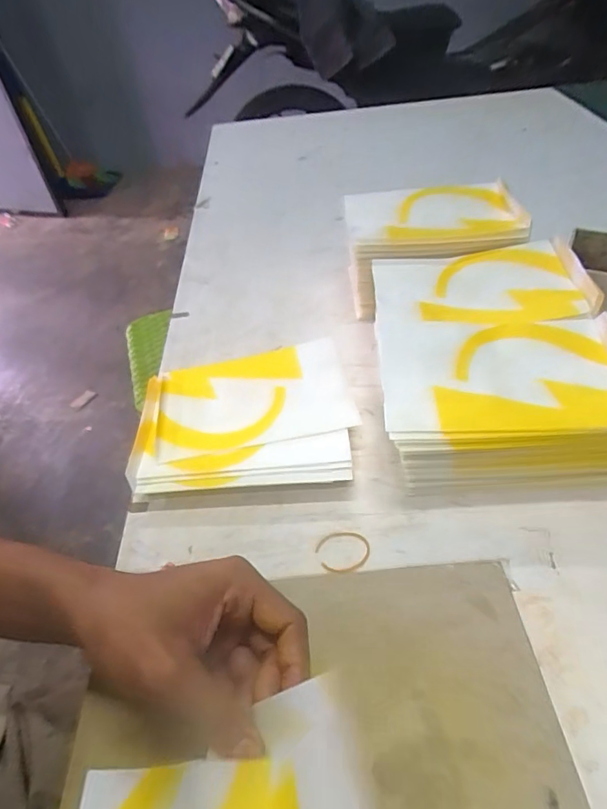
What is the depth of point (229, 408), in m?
0.42
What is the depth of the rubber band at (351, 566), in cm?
35.9
